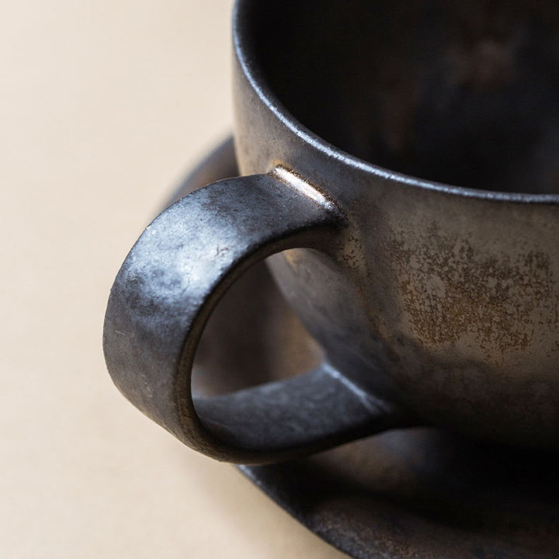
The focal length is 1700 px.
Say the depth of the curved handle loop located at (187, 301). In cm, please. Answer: Roughly 27.0 centimetres.
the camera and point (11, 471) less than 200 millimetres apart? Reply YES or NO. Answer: NO.
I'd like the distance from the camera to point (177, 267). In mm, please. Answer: Roughly 272 millimetres.
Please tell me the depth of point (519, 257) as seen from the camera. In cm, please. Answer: Roughly 26.9 centimetres.
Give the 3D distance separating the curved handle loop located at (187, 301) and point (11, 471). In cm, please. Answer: Roughly 8.7 centimetres.
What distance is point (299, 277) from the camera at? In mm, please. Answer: Roughly 302 millimetres.
